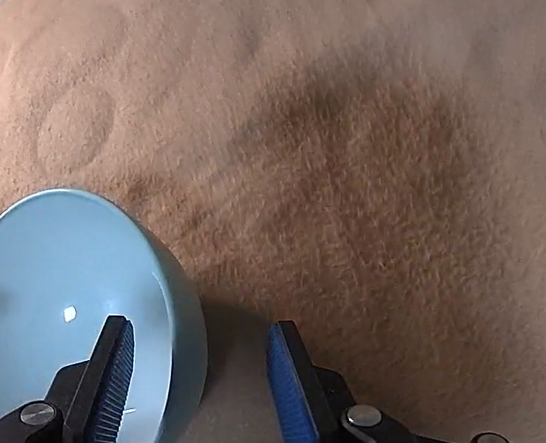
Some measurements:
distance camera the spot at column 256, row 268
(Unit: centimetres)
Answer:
~17.3 cm.
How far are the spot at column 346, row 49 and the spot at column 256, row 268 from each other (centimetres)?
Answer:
~9.9 cm.
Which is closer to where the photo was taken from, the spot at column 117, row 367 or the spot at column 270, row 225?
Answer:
The spot at column 117, row 367.
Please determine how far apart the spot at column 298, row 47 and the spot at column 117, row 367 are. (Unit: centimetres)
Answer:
~15.1 cm.
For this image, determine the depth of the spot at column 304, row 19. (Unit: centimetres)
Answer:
~18.8 cm.
